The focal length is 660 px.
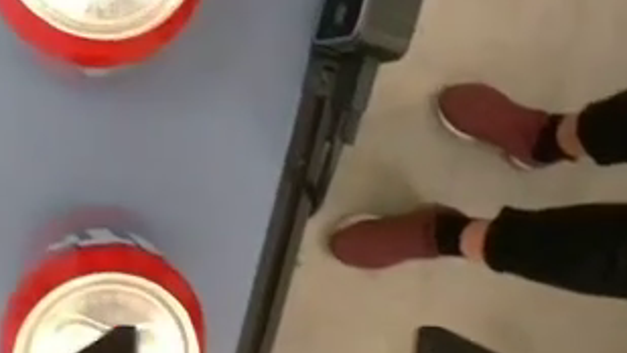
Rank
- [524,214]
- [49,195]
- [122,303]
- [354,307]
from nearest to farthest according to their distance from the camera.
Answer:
[122,303]
[49,195]
[524,214]
[354,307]

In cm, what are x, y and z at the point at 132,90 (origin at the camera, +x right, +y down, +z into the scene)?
(-8.3, -3.9, 29.7)

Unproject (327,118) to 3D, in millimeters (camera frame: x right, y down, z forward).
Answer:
(5, -28, 332)

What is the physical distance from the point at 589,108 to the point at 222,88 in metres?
0.988

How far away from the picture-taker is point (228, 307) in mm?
323

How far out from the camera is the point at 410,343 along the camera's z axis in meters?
1.382

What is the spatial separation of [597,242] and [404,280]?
50.5 cm

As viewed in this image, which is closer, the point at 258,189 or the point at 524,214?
the point at 258,189

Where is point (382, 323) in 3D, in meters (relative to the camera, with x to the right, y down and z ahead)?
(0.136, 0.301, 1.349)

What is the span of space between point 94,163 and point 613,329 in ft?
5.108

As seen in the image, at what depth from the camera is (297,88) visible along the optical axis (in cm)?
32.9

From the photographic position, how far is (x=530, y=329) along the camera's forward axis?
1.495m

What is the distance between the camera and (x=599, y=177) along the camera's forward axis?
1495mm

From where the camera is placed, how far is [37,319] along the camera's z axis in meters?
0.172

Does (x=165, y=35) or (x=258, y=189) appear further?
(x=258, y=189)

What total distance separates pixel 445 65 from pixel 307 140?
1.022 m

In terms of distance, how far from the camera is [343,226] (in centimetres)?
125.1

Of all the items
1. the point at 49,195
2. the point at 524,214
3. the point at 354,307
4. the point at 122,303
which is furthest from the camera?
the point at 354,307

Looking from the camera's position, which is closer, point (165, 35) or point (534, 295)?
point (165, 35)

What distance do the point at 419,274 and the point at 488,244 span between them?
11.86 inches

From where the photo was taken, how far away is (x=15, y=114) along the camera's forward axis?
0.276 m

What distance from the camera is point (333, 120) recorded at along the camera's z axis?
315mm

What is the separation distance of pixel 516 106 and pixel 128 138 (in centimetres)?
111.4
